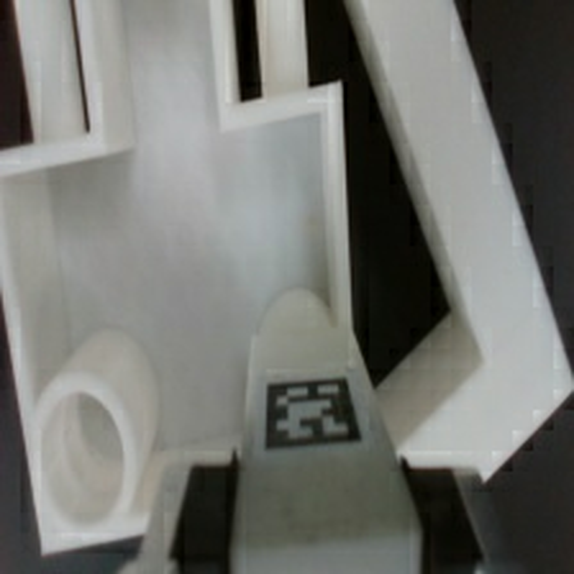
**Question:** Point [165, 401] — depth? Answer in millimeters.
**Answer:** approximately 145 millimeters

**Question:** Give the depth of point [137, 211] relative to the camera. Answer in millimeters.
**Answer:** approximately 145 millimeters

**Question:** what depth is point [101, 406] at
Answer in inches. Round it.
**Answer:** approximately 6 inches

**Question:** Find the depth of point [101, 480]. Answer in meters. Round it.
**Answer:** approximately 0.14 meters

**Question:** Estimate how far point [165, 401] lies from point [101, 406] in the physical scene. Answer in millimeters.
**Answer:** approximately 22 millimeters

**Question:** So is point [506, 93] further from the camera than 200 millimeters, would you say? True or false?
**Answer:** false

